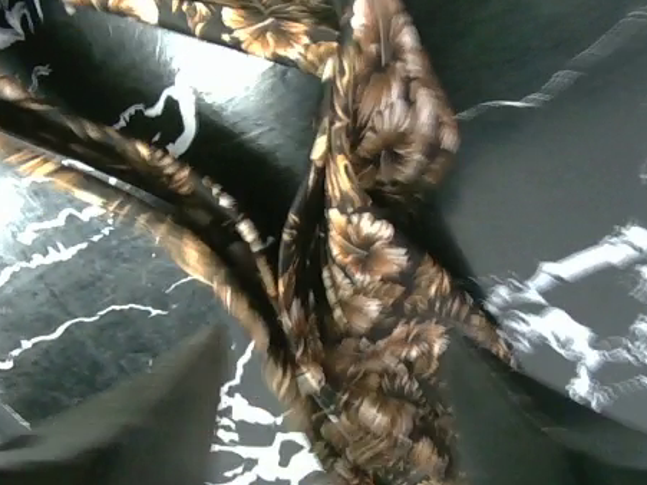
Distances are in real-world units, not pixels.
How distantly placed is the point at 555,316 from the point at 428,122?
87 mm

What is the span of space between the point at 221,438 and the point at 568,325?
0.142m

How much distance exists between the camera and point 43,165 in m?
0.169

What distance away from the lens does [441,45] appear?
0.154m

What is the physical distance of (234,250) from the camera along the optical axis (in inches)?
7.29

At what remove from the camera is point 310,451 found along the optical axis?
8.93 inches

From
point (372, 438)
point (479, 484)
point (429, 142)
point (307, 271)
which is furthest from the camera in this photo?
point (372, 438)

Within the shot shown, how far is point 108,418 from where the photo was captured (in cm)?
8.7

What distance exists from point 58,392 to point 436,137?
0.576ft

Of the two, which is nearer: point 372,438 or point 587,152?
point 587,152

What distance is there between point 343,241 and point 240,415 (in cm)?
9.9

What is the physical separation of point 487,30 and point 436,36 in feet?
0.044

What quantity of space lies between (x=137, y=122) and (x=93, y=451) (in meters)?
0.119

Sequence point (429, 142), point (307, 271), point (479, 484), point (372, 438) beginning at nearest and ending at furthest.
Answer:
point (479, 484), point (429, 142), point (307, 271), point (372, 438)

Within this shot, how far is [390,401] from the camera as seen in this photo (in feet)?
0.652

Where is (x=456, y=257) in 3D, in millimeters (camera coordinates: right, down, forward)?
(44, 5, 183)

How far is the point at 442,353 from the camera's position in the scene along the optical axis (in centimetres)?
18.9

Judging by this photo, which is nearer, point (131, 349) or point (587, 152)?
point (587, 152)

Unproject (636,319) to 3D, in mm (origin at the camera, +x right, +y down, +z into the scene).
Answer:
(108, 27, 189)

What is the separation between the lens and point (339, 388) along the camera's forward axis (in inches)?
7.69

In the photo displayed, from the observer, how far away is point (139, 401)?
0.095 meters

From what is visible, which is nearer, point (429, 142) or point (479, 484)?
point (479, 484)

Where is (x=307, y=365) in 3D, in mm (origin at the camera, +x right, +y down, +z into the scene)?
(-5, 42, 190)
